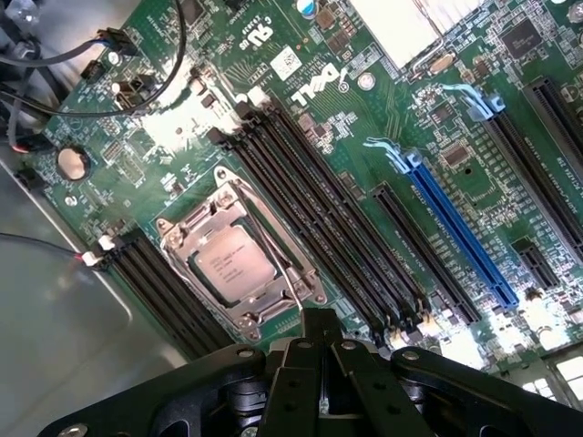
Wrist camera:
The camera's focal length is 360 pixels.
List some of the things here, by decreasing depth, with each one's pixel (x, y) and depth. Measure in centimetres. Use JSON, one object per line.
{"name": "black RAM slot", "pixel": [147, 273], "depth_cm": 24.6}
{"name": "black cable", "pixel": [52, 247], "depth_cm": 23.7}
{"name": "black cable", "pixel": [15, 110], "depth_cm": 20.2}
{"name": "black PCIe slot", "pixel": [271, 176], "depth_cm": 20.2}
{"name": "black PCIe slot", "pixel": [352, 211], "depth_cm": 19.6}
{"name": "black PCIe slot", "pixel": [270, 134], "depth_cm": 19.3}
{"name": "black PCIe slot", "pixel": [451, 289], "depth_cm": 19.2}
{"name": "green motherboard", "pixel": [461, 167], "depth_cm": 17.9}
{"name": "black RAM slot", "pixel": [530, 255], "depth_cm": 17.5}
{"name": "blue PCIe slot", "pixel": [412, 165], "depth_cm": 17.0}
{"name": "black PCIe slot", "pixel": [541, 188], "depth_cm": 16.5}
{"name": "silver heatsink", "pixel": [404, 28], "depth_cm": 16.0}
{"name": "black RAM slot", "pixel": [560, 121], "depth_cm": 15.9}
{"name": "black square chip", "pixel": [519, 40], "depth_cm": 15.7}

